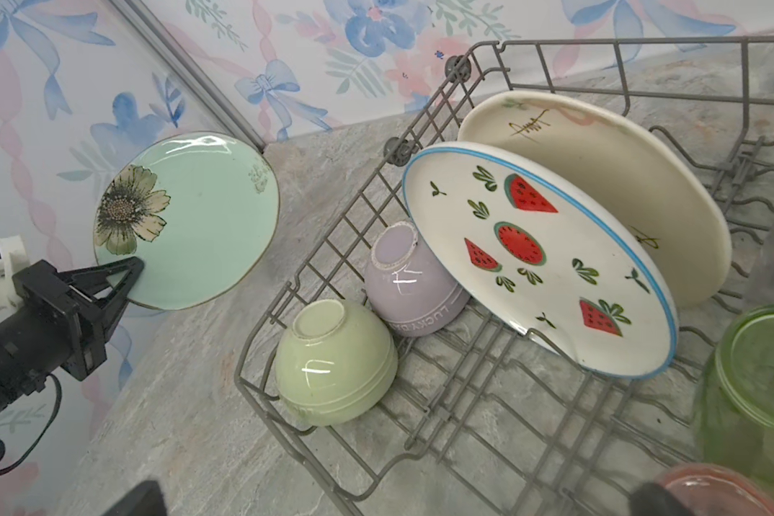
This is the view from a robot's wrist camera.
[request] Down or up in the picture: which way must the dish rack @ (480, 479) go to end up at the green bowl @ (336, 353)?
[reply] up
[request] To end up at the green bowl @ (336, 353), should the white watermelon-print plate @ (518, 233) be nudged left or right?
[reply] left
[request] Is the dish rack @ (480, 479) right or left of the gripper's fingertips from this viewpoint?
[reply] right
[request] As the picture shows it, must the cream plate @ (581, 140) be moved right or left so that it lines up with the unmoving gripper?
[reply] left
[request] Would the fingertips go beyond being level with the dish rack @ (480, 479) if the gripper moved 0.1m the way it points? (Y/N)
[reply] N
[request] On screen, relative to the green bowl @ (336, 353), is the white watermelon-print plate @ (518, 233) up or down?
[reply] up
